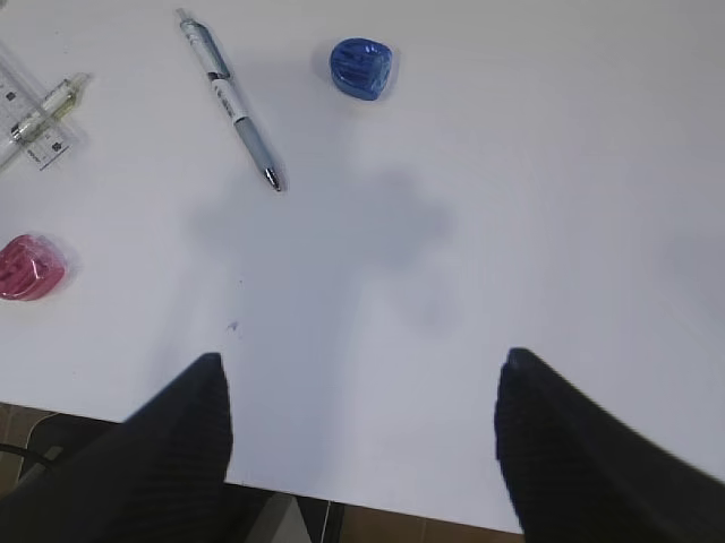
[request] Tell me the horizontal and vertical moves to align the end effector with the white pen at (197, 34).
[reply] left 10.6 cm, up 4.9 cm
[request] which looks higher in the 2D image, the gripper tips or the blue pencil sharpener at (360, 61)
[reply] the blue pencil sharpener at (360, 61)
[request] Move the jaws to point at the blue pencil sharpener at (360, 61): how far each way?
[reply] right 0.7 cm, up 3.3 cm
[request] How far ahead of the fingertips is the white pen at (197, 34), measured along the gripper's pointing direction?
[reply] 31.9 cm
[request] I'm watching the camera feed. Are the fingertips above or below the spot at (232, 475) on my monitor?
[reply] above
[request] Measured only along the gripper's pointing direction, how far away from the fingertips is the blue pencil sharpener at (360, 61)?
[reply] 29.9 cm
